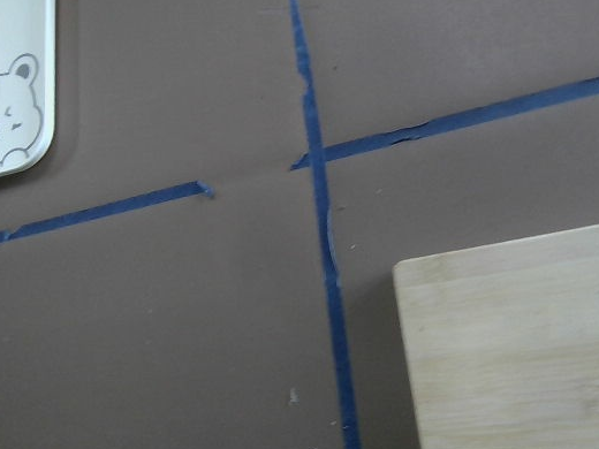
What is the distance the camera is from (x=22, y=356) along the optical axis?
414 mm

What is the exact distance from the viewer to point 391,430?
12.15 inches

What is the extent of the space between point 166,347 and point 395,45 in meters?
0.256

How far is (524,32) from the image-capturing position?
318 millimetres

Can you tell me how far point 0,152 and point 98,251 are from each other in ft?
0.468

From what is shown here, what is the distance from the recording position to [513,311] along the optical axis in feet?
0.930

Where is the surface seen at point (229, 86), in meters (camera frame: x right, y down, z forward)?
(-0.051, -0.100, 0.387)

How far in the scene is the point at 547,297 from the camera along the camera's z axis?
0.279 metres

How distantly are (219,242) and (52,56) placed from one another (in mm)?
235

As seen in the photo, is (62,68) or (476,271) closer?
(476,271)

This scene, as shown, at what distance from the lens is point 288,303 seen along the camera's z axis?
1.129 feet

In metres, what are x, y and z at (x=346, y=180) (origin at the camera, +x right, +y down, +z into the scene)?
(0.030, -0.029, 0.343)

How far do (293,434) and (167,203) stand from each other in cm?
18.2

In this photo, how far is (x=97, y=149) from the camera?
422 mm

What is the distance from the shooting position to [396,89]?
341 millimetres

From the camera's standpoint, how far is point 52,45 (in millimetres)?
454

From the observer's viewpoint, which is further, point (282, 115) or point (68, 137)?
point (68, 137)

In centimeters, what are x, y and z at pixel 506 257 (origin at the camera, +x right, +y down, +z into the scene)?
(11.3, 1.8, 29.1)

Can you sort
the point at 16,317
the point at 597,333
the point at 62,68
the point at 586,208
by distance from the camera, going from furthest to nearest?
the point at 62,68
the point at 16,317
the point at 586,208
the point at 597,333

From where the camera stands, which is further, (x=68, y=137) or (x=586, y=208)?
(x=68, y=137)

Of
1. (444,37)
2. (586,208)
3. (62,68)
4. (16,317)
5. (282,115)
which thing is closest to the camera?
(586,208)

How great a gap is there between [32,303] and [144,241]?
0.364ft

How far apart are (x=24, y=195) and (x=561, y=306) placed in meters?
0.404
